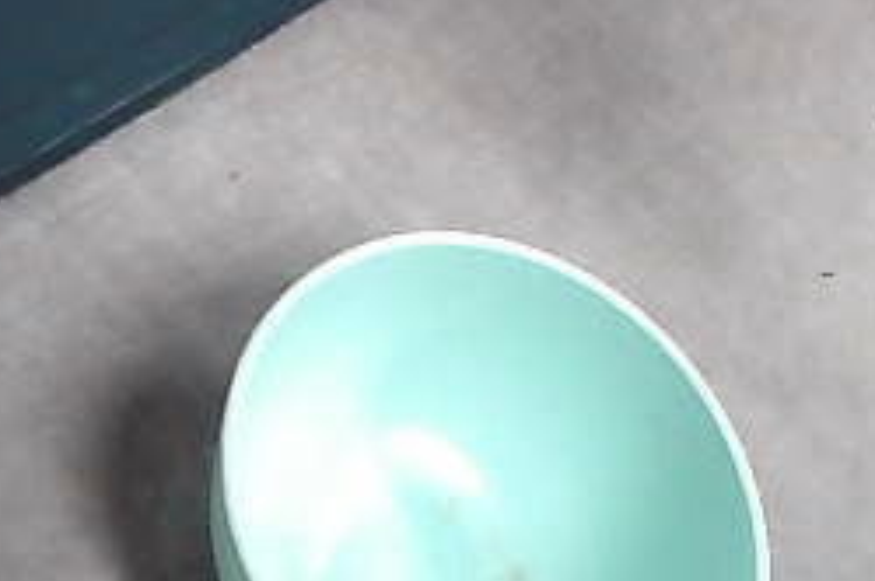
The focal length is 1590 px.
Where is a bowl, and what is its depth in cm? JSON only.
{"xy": [491, 519], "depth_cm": 37.3}
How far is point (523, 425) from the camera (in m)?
0.37
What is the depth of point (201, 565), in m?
0.34
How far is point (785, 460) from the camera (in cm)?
43.0
